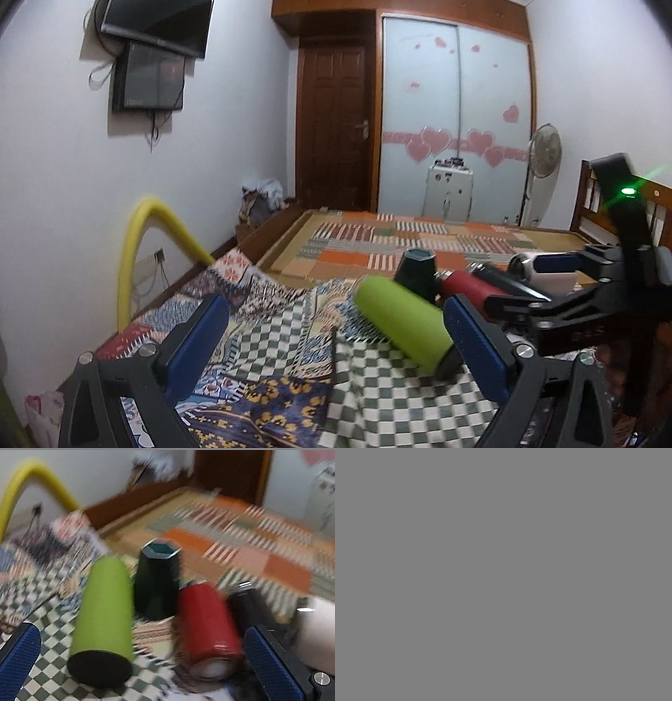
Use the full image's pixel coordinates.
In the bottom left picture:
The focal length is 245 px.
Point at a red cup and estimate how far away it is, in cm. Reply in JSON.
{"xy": [207, 633], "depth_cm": 22.9}
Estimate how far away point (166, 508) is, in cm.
113.2
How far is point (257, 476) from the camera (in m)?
2.33
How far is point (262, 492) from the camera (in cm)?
186.6
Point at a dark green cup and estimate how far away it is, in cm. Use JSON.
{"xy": [158, 584], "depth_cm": 30.1}
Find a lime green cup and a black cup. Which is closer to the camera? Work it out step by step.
Lime green cup: pixel (103, 625), depth ≈ 22.3 cm
Black cup: pixel (251, 607), depth ≈ 25.9 cm
Depths: 22.3 < 25.9
Closer to the camera: lime green cup
